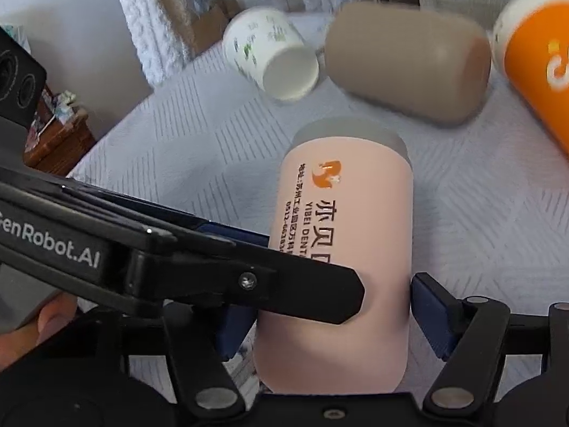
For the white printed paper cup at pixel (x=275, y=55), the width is 2.3 inches.
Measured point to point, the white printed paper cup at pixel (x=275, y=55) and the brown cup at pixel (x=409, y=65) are 4.4 inches apart.
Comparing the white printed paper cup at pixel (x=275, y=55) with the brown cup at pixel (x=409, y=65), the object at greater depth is the white printed paper cup.
